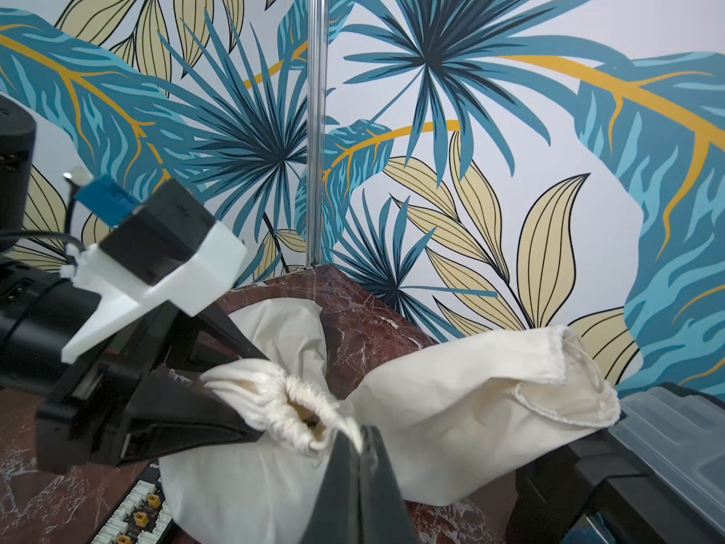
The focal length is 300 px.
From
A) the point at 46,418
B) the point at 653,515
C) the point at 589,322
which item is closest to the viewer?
the point at 46,418

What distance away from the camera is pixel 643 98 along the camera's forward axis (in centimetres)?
34.1

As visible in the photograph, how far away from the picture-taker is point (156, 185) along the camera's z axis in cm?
59.1

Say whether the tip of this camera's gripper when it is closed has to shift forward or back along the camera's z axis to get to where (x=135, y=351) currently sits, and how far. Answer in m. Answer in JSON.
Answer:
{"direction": "forward", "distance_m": 0.060}

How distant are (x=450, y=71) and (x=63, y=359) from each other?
1.857 feet

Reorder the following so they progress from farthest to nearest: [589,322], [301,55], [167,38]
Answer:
[301,55] > [167,38] > [589,322]

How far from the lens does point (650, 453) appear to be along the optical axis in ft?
0.783

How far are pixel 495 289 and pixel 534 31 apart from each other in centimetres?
34.1

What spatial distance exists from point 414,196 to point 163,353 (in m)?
0.508

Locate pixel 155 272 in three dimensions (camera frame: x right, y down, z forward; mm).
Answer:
(-86, 0, 125)

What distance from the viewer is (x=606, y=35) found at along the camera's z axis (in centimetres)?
35.2

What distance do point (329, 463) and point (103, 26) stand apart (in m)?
0.686

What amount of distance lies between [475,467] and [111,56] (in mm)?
746

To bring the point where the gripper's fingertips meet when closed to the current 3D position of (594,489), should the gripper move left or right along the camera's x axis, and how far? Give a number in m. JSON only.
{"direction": "right", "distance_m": 0.175}

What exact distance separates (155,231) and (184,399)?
0.094 meters

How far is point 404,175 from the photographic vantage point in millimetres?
604

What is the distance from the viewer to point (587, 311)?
1.395ft

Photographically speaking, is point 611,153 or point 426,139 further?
point 426,139

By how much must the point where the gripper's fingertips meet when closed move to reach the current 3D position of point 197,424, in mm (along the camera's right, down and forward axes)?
(-91, 30, 73)

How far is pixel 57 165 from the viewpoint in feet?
1.613

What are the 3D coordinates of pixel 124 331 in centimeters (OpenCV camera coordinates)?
(-12.7, 2.9, 16.1)

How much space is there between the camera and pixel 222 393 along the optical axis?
6.84 inches

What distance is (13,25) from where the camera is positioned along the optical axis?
410mm

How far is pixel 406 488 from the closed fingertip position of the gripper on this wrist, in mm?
298

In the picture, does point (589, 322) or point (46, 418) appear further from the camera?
point (589, 322)

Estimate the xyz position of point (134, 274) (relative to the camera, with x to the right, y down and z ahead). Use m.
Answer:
(-0.095, 0.001, 0.125)

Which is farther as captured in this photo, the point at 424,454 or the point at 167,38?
the point at 167,38
